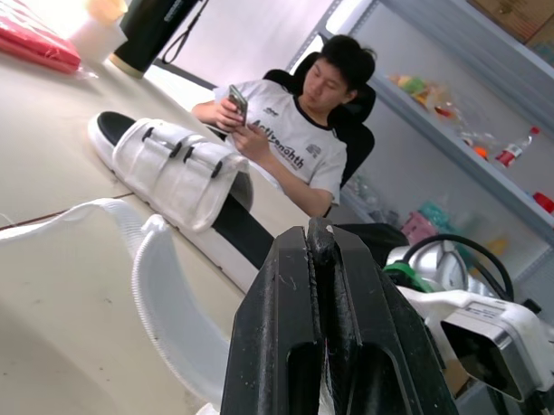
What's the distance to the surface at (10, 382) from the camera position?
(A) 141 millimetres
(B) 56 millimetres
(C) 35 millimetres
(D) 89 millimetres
A
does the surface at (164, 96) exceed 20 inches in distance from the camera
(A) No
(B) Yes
B
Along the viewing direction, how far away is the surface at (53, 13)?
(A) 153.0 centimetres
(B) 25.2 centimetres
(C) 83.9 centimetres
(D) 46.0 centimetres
D
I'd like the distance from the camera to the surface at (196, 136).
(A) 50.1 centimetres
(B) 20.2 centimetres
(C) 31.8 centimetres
C
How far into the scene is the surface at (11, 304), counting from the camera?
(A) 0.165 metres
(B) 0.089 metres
A
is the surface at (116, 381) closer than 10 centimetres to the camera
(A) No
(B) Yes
A
